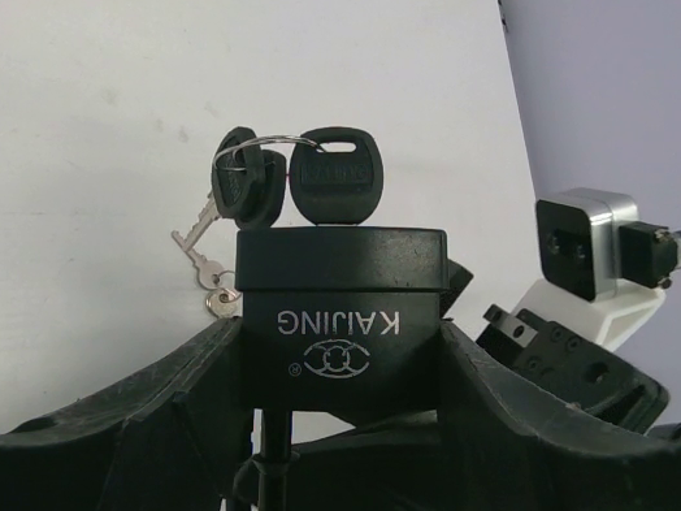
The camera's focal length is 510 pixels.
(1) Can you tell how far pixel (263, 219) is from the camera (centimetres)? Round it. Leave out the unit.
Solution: 15
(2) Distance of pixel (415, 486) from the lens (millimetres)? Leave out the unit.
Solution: 147
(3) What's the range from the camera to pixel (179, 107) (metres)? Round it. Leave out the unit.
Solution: 0.33
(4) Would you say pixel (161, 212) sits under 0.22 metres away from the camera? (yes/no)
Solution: No.
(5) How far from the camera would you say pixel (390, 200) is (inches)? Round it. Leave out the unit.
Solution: 18
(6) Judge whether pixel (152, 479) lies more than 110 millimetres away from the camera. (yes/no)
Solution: No.
